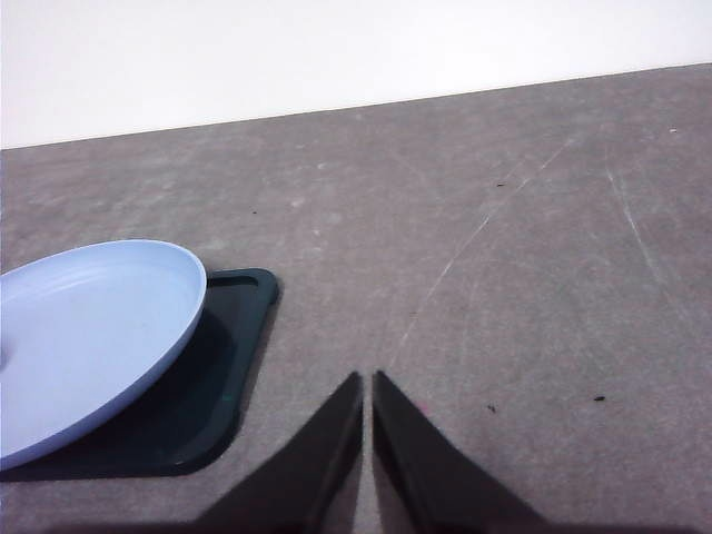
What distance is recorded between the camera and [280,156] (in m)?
0.578

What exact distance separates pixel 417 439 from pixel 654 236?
338mm

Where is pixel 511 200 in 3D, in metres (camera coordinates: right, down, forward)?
(0.123, -0.055, 0.426)

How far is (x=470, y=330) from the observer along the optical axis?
11.84 inches

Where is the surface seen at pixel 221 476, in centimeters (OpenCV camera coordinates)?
(-6.8, 10.0, 23.9)

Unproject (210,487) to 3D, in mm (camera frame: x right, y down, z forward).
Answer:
(-72, 103, 235)

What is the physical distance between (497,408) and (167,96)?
62.8 cm

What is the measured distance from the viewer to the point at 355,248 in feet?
1.293

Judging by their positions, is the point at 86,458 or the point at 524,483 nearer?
the point at 524,483

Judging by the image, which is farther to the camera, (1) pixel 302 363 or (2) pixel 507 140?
(2) pixel 507 140

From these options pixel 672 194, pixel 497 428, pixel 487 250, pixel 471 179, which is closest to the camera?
pixel 497 428

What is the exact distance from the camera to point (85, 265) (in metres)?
0.375

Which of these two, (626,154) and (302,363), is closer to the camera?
(302,363)

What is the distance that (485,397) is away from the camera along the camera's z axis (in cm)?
25.9

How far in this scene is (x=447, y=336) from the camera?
29.9cm

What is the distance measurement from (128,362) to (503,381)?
21.7 centimetres

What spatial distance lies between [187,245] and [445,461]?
1.275ft

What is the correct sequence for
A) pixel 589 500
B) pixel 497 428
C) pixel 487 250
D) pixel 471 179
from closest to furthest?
pixel 589 500, pixel 497 428, pixel 487 250, pixel 471 179

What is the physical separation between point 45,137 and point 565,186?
70.0 cm

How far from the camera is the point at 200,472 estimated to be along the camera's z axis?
0.242 meters

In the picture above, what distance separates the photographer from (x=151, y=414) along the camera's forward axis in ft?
0.889

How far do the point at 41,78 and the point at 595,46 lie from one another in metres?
0.730

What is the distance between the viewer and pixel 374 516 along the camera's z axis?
0.711ft
